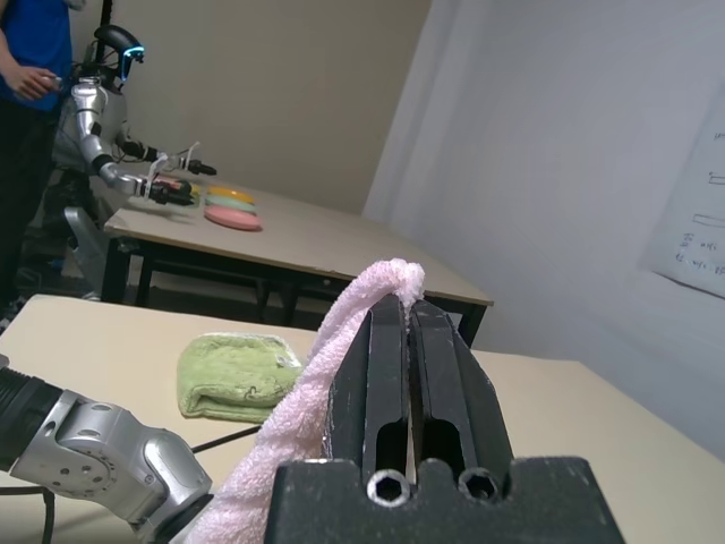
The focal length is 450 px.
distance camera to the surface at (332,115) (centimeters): 229
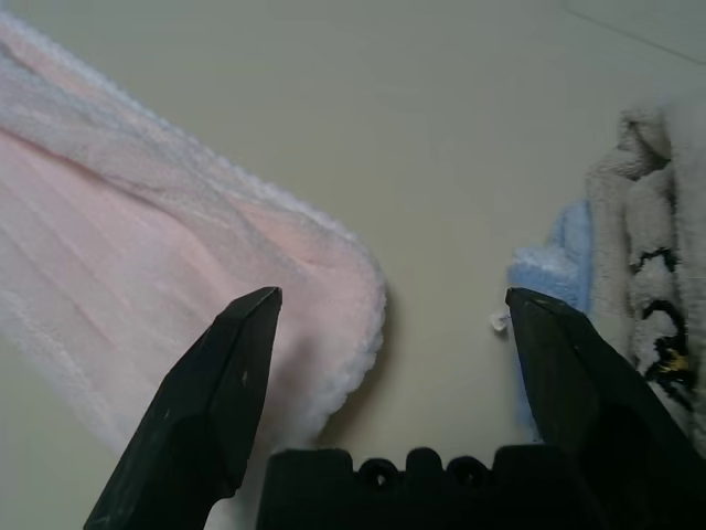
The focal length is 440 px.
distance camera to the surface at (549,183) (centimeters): 23
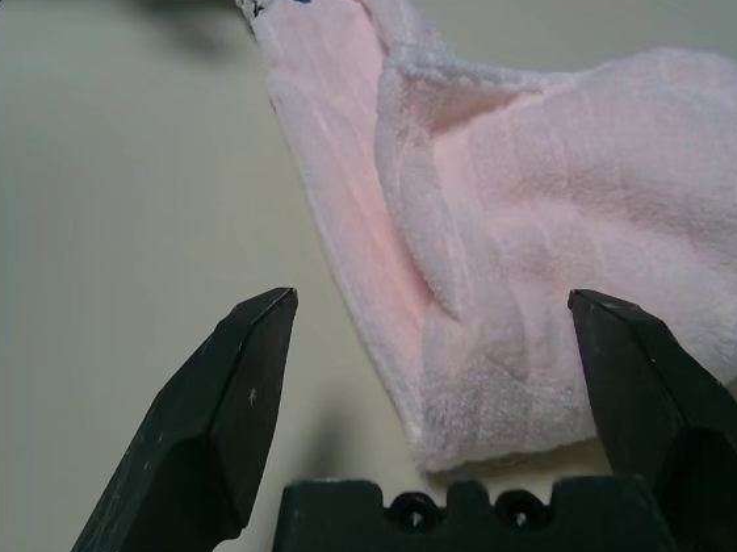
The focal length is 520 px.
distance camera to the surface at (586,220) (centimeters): 14
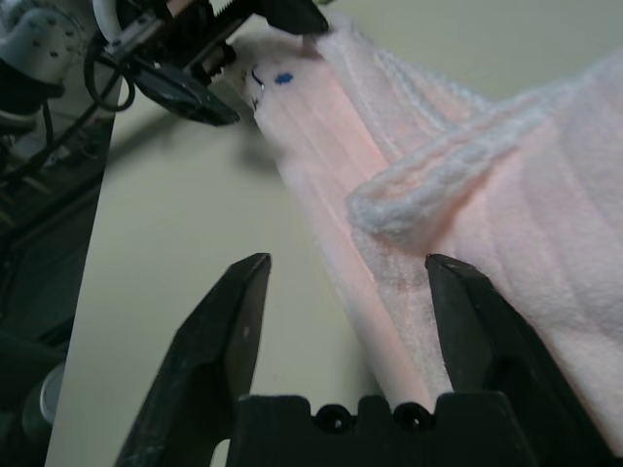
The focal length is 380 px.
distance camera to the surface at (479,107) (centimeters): 19
